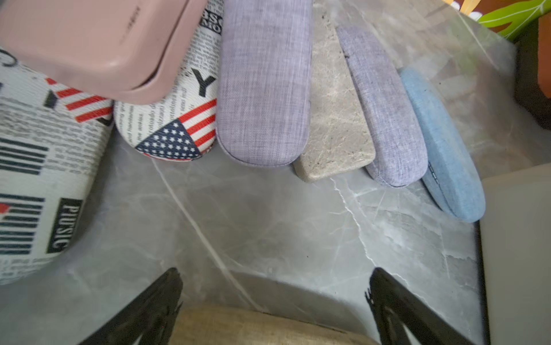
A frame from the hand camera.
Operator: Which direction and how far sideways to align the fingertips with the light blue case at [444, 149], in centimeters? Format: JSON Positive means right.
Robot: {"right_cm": 16}
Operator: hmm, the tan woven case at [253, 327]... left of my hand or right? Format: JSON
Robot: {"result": "left"}
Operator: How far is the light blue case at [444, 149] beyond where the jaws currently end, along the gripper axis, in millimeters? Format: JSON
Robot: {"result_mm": 111}
